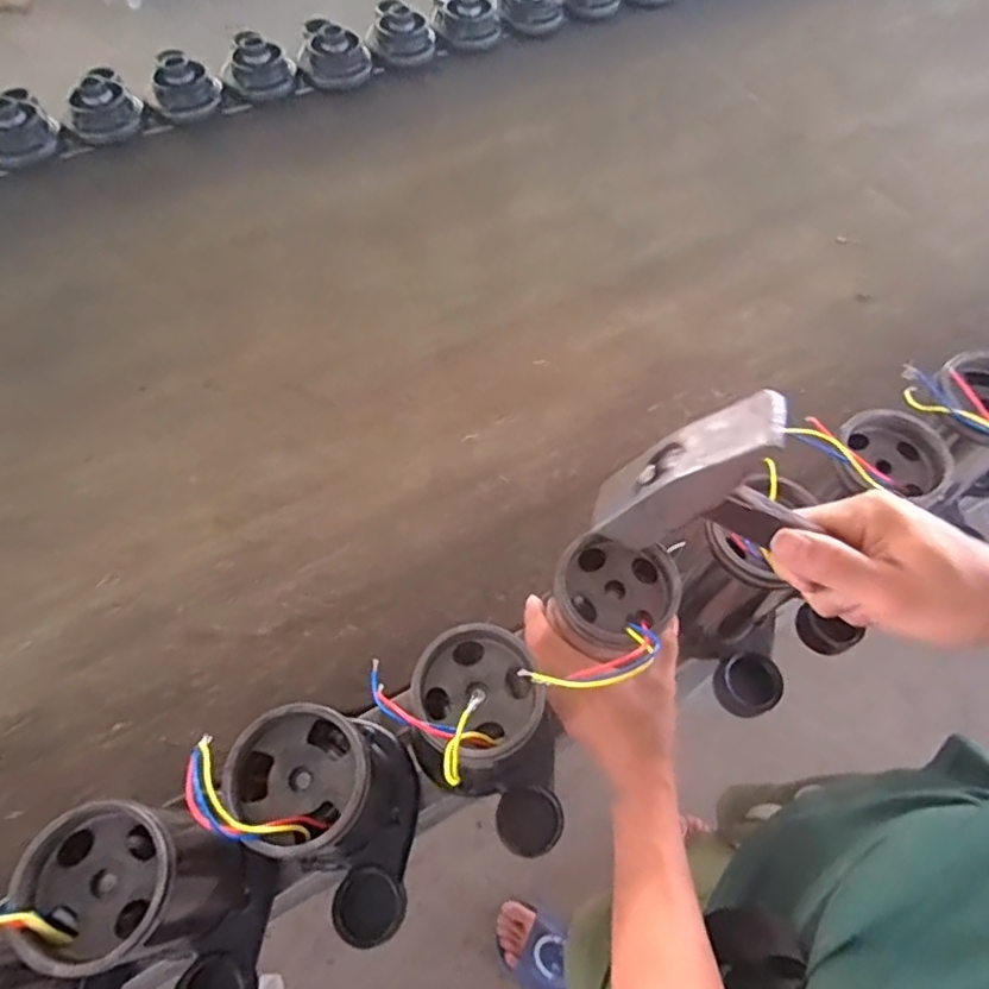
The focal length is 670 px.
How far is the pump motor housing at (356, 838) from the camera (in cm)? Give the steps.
Edges: (352, 716), (352, 947)
True span ≈ 16.7 cm
Span in pixels = 947 - 716 = 231 px
Distance = focal length * true span / span in pixels = 670 * 16.7 / 231 = 48.4 cm
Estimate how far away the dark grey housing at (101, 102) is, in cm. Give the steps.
Edges: (105, 67), (105, 145)
True span ≈ 12.1 cm
Span in pixels = 145 - 67 = 78 px
Distance = focal length * true span / span in pixels = 670 * 12.1 / 78 = 103.9 cm
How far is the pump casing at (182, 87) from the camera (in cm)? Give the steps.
Edges: (179, 50), (179, 124)
True span ≈ 11.8 cm
Span in pixels = 124 - 50 = 74 px
Distance = focal length * true span / span in pixels = 670 * 11.8 / 74 = 106.8 cm
